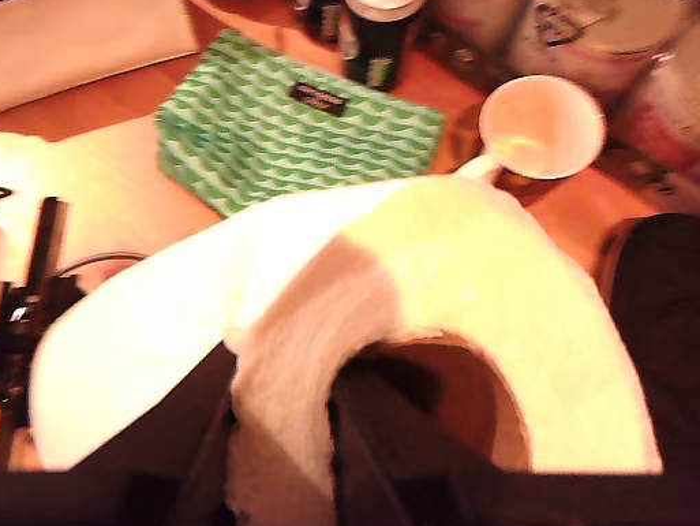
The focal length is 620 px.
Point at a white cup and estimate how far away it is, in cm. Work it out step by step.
Position in the image: (541, 120)
Edges: (528, 77), (532, 176)
Size in pixels = √((532 - 528)² + (176 - 77)²) = 99 px
True size ≈ 7.6 cm
Distance = focal length × true size / size in pixels = 620 × 7.6 / 99 = 47.6 cm
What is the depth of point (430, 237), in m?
0.102
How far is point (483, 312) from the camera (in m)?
0.102
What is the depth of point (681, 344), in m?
0.426
